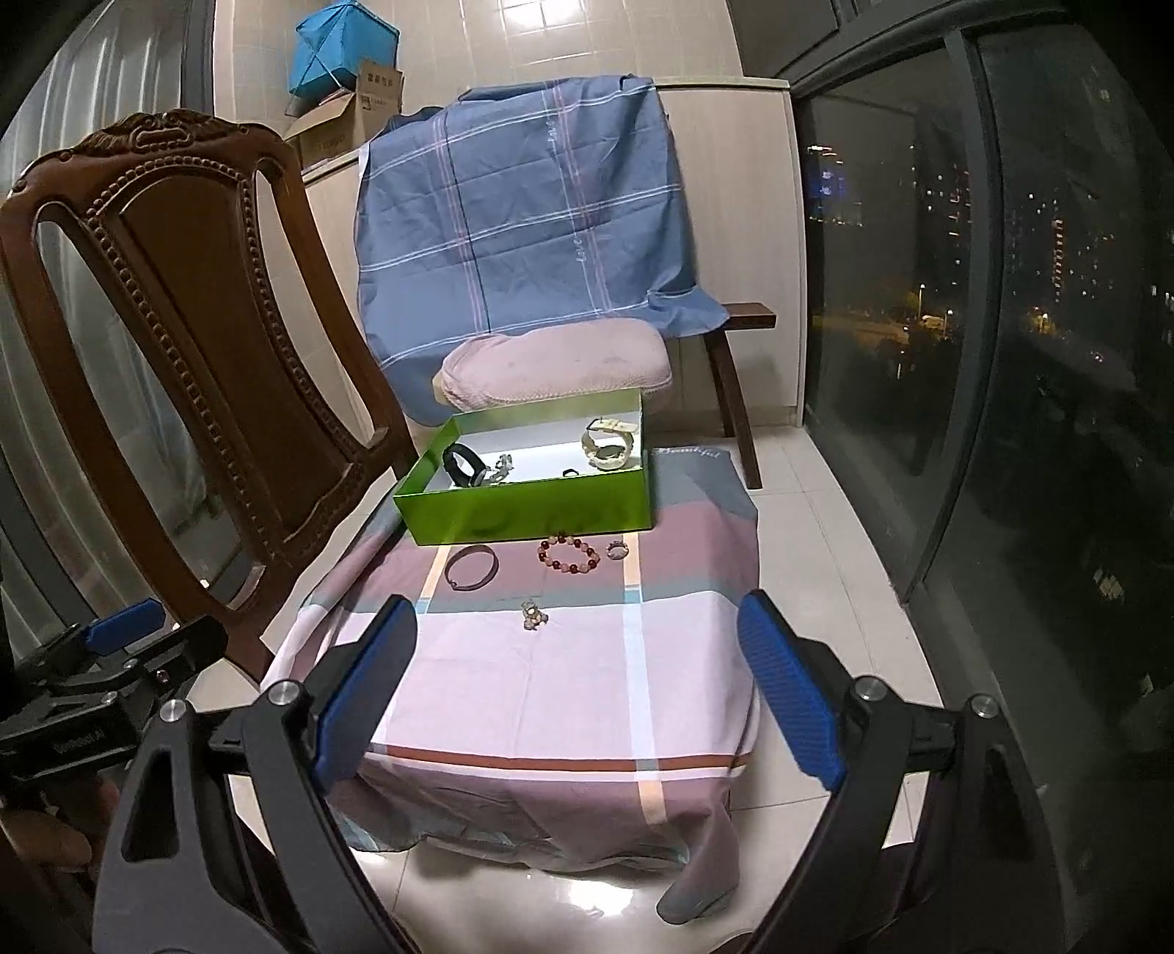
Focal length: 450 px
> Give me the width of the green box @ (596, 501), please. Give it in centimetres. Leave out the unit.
30.2
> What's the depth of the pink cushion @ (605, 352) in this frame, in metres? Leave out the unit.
0.727
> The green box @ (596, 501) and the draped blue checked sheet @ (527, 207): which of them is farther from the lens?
draped blue checked sheet
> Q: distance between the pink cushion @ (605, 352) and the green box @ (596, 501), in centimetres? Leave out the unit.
36.6
